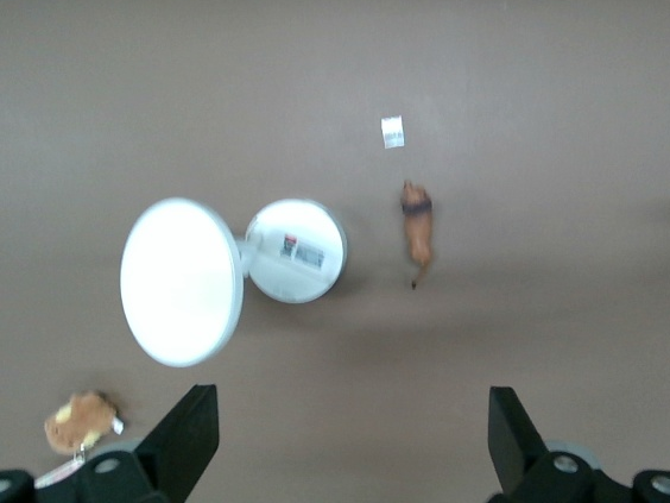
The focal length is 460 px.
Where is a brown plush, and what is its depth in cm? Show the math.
Location: (80, 422)
Edge pixels: (68, 402), (94, 445)
Apparent size = sqrt((94 - 68)^2 + (445 - 402)^2) = 50 px
Real size ≈ 6.3 cm
Depth = focal length * real size / apparent size = 460 * 6.3 / 50 = 58.0 cm
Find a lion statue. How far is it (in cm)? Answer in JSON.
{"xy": [417, 232], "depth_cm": 50.9}
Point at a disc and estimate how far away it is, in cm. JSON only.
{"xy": [181, 280], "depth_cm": 32.5}
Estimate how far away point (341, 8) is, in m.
0.54
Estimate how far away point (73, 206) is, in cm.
57.7
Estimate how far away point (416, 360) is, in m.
0.57
